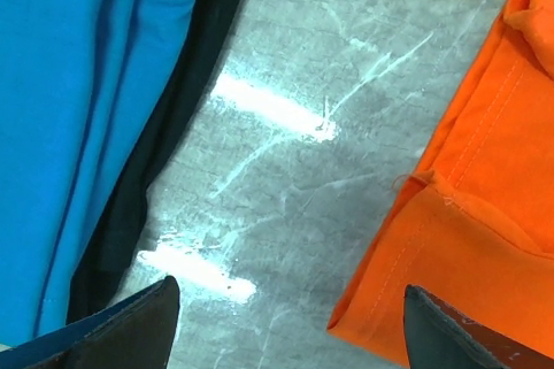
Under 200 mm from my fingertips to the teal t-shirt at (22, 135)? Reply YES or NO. YES
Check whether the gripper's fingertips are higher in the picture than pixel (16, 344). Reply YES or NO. YES.
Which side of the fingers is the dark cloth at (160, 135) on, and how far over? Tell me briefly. 64 mm to the left, approximately.
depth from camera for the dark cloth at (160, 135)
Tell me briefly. About 210 mm.
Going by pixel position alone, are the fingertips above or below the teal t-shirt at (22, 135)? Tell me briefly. The fingertips appear below the teal t-shirt at (22, 135) in the camera image.
